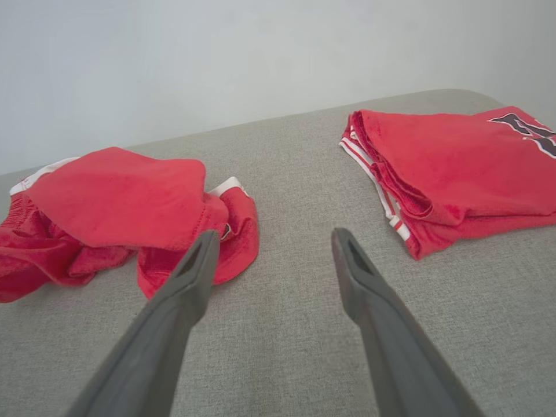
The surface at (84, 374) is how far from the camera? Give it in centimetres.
18.2 cm.

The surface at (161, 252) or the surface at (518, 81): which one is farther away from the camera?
The surface at (518, 81).

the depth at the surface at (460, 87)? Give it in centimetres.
58.7 cm.

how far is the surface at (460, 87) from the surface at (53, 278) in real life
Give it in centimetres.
73.4 cm.

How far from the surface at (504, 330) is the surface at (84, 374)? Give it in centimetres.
27.3 cm.

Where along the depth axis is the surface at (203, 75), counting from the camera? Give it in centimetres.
56.4 cm.

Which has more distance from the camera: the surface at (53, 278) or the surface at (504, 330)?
The surface at (53, 278).

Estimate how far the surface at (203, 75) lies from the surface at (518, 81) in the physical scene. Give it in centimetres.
65.0 cm.

